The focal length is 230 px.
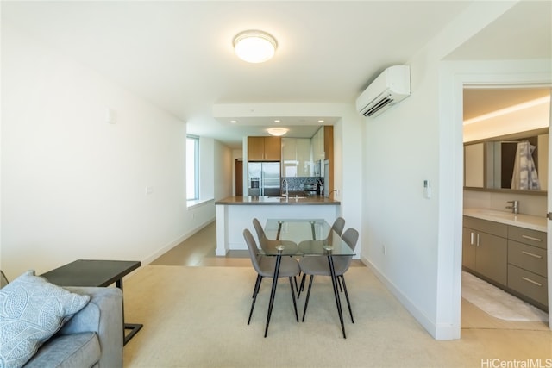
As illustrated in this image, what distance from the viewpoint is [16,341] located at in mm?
1005

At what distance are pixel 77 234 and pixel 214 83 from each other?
2.16m

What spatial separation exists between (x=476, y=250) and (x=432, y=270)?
5.32ft

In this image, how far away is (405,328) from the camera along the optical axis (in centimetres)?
195

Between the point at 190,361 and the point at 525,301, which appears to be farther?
the point at 525,301

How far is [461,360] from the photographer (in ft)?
5.27

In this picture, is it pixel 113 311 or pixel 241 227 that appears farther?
pixel 241 227

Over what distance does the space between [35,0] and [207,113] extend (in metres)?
2.63

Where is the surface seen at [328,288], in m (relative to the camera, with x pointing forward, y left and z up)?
(2.68, -0.60, -1.20)

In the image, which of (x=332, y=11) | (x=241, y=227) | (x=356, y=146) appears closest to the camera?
(x=332, y=11)

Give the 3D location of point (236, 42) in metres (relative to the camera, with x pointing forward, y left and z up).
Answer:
(1.87, 0.32, 1.14)

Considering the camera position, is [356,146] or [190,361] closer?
[190,361]

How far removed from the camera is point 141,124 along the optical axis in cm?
334

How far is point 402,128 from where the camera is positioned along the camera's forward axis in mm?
2336

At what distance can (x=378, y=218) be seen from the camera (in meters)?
2.99

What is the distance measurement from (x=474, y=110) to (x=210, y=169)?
19.1 feet

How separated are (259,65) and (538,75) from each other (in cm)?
230

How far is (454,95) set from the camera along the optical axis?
1802mm

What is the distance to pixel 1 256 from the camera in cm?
172

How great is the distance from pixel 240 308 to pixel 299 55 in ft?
8.11

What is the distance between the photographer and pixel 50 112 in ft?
6.64

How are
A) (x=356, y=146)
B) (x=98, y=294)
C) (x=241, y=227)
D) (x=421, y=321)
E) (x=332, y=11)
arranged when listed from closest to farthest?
(x=98, y=294) → (x=332, y=11) → (x=421, y=321) → (x=356, y=146) → (x=241, y=227)

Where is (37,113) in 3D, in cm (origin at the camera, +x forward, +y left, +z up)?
(192, 196, 58)
